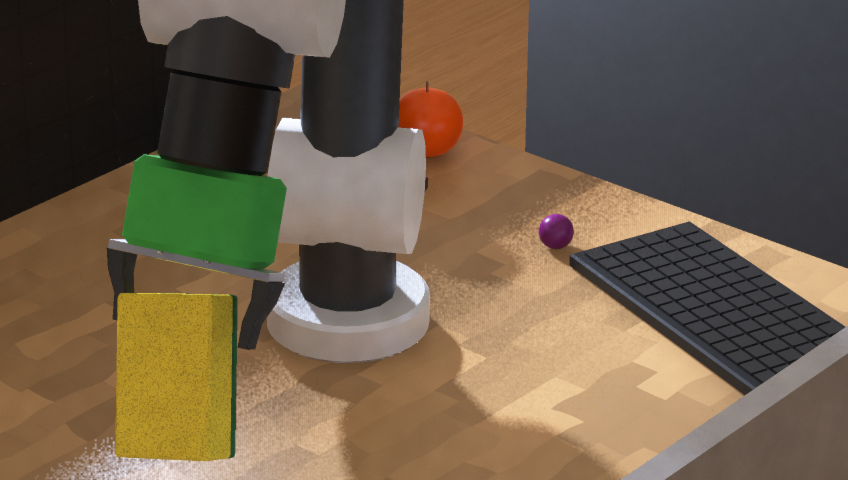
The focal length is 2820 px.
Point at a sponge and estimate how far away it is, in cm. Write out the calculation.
Location: (176, 376)
Opposite edges: (175, 459), (177, 293)
Apparent size = √((177 - 175)² + (459 - 293)²) = 166 px
Actual size ≈ 10.5 cm
Depth = focal length · actual size / apparent size = 2820 · 10.5 / 166 = 178.4 cm
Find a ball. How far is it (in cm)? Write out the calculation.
Location: (556, 231)
Opposite edges: (539, 231), (573, 231)
Apparent size = 573 - 539 = 34 px
Actual size ≈ 3.0 cm
Depth = focal length · actual size / apparent size = 2820 · 3.0 / 34 = 248.8 cm
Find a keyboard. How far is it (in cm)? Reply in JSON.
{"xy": [709, 302], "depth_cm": 240.1}
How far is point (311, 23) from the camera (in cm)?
175.1
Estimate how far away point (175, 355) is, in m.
1.792
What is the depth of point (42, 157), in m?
2.713
